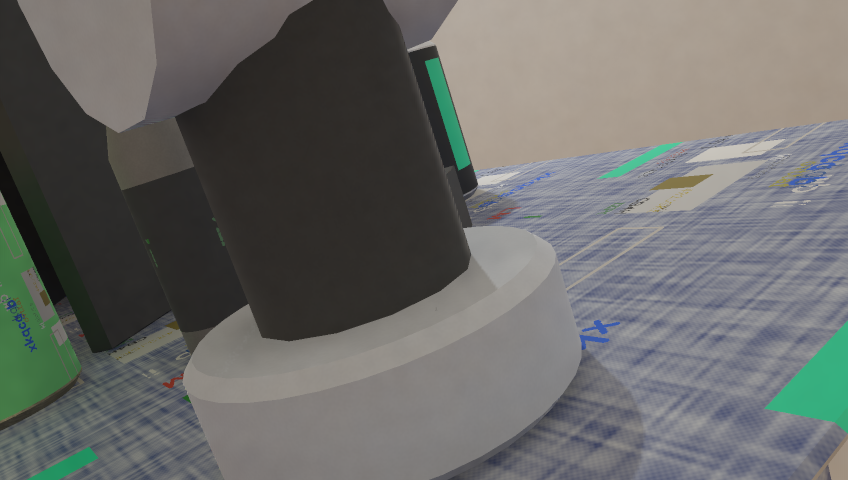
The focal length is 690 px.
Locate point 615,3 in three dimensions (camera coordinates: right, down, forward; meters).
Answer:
(0.716, -0.885, 2.574)

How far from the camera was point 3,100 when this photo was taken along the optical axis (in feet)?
1.12

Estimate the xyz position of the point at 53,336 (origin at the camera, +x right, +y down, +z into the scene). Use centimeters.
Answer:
(-17.2, 4.5, 32.0)

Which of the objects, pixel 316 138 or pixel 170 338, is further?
pixel 170 338

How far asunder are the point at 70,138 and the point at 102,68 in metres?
0.25

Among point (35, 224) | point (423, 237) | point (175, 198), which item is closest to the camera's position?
point (423, 237)

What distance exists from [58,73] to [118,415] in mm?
147

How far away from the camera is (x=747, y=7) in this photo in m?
2.38

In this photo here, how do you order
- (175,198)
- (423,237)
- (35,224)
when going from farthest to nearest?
(35,224), (175,198), (423,237)

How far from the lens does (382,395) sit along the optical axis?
144 millimetres

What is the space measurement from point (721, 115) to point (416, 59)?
2389 mm

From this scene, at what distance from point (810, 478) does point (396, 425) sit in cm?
7.8

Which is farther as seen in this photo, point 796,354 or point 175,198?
point 175,198

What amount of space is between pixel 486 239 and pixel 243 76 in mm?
88

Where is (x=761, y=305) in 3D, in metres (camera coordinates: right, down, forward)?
(0.092, 0.018, 0.187)

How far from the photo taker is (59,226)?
35.5cm

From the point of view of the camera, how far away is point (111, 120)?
16.2 cm

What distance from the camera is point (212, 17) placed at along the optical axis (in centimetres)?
13.6

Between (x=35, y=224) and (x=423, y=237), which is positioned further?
(x=35, y=224)

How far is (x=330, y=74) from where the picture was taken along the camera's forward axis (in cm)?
15.5

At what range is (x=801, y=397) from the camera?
14.2 centimetres

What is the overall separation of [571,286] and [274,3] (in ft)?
0.49

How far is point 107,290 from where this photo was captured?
1.231 feet
